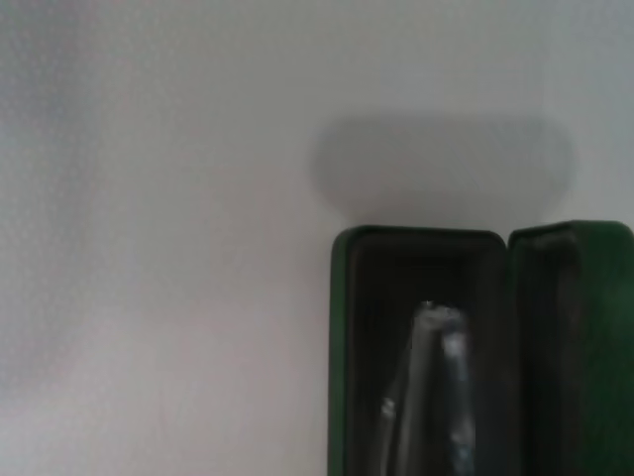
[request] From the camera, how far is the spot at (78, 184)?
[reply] It's roughly 20.5 cm from the lens.
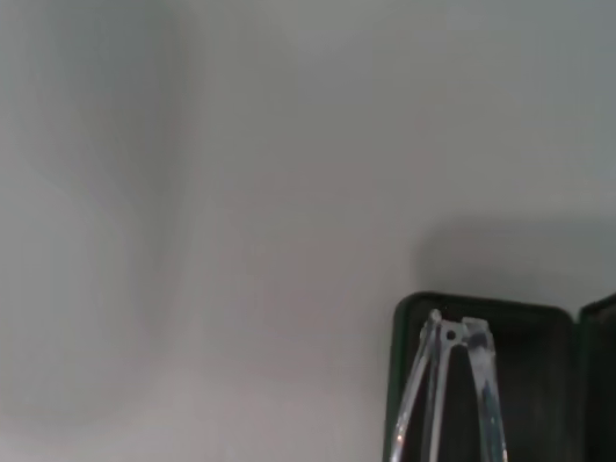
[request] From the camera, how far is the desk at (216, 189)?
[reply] It's roughly 27.0 cm from the lens.
